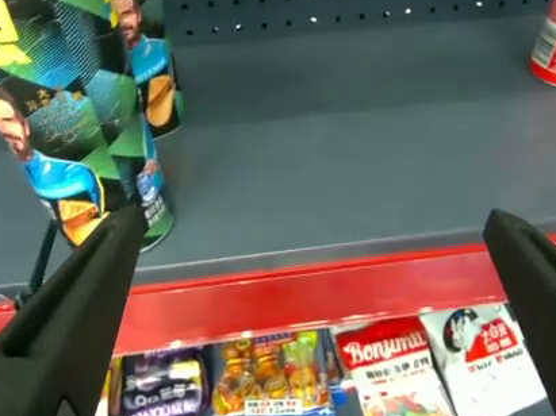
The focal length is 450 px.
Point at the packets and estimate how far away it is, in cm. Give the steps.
Pixel: (394, 384)
Opposite edges: (359, 396), (437, 372)
Apparent span = sqrt((437 - 359)**2 + (396 - 372)**2) = 82 px
Physical span ~ 11.0 cm
Distance from the camera = focal length * physical span / apparent span = 450 * 11.0 / 82 = 60.4 cm
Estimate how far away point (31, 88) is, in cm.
18.2
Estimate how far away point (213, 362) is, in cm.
61.8
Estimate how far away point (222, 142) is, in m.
0.329
